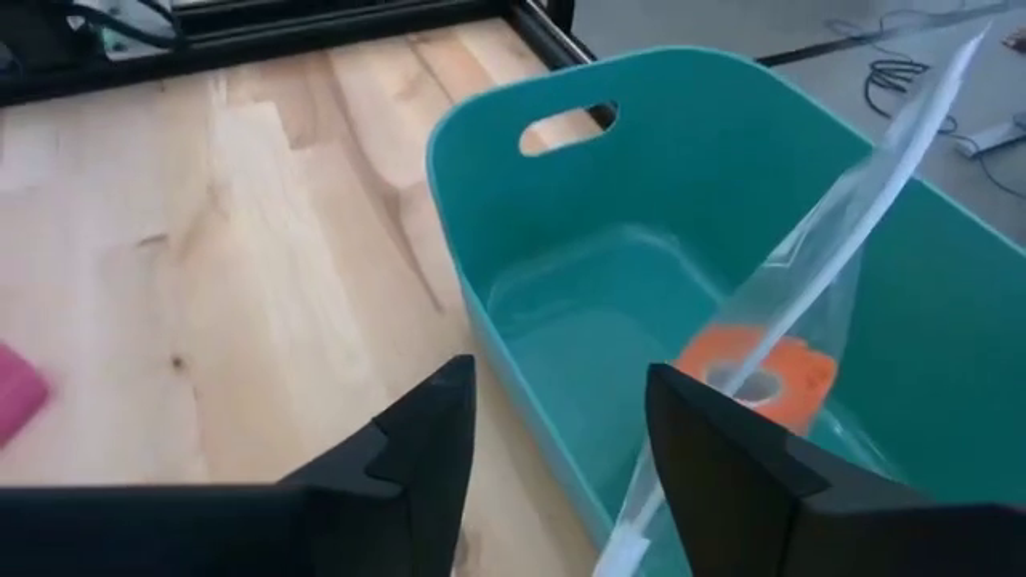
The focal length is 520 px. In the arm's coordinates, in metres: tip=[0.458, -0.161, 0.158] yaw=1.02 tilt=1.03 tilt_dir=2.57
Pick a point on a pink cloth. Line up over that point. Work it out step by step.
Pink cloth: at (23, 385)
Spot straight below the gripper: (528, 550)
Offset right in the image ≈ -0.252 m
Offset up in the image ≈ 0.068 m
Image right, in the arm's axes = (cos(yaw), sin(yaw)) = (cos(1.02), sin(1.02)) = (0.523, 0.852)
Image up, in the arm's axes = (-sin(yaw), cos(yaw)) = (-0.852, 0.523)
Move = offset right · image right + offset up · image up = -0.252 · (0.523, 0.852) + 0.068 · (-0.852, 0.523) = (-0.190, -0.179) m
Target = tip + move = (0.458, -0.161) + (-0.190, -0.179) = (0.268, -0.340) m
Distance to move = √((-0.190)² + (-0.179)²) = 0.261 m
Already lined up (within 0.02 m)? 0.261 ≥ 0.02, so no
